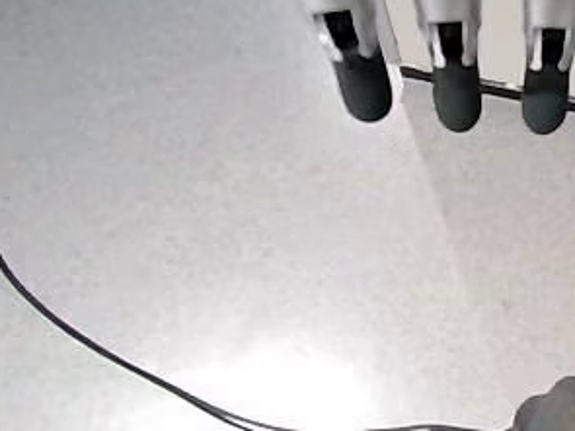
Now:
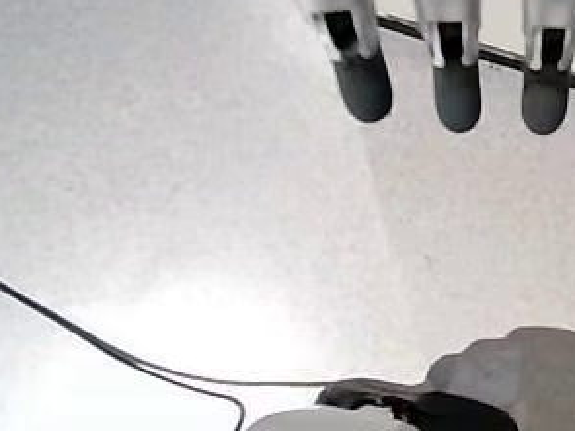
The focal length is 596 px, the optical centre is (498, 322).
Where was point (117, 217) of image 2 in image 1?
[215, 286]
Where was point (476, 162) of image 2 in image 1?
[545, 205]
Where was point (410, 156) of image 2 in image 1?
[480, 205]
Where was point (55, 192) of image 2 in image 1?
[157, 266]
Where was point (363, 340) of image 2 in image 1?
[449, 388]
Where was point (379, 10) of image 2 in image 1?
hidden
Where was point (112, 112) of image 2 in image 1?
[205, 188]
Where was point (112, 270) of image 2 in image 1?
[212, 336]
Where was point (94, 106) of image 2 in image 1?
[189, 184]
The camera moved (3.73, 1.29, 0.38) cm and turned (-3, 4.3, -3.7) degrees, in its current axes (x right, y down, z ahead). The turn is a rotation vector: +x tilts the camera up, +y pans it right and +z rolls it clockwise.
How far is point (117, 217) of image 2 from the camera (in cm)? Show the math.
Same point in image 1: (215, 286)
Lens distortion: too large to triangulate
Estimated depth ≈ 60.8 cm
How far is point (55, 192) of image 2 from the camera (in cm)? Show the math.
Same point in image 1: (157, 266)
Lens distortion: too large to triangulate
Estimated depth ≈ 60.8 cm
